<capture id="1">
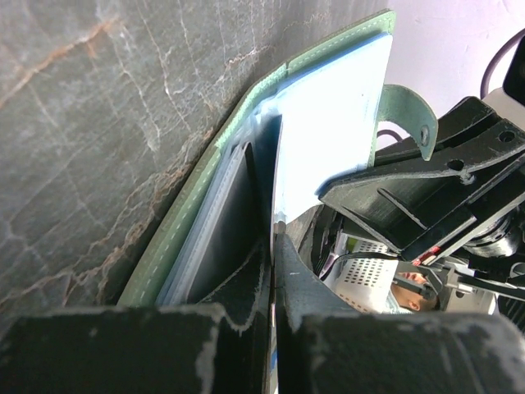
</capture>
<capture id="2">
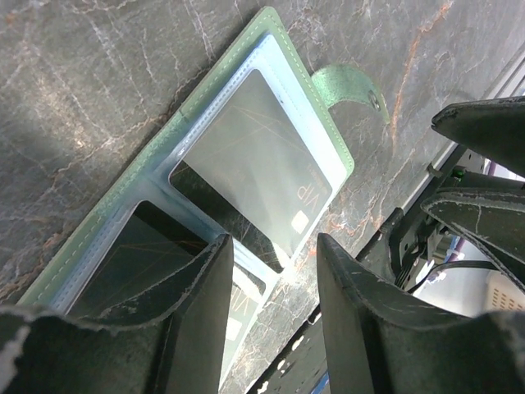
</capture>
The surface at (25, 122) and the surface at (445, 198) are five inches apart.
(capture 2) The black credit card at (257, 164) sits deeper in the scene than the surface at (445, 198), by one inch.
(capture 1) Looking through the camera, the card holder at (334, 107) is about six inches away.
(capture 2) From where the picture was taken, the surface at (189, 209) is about five inches away.
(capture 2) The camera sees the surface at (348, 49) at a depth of seven inches.
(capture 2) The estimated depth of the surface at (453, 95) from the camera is twelve inches.
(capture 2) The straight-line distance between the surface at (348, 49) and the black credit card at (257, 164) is four inches.
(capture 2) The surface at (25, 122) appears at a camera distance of four inches.
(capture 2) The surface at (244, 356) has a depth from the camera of seven inches.
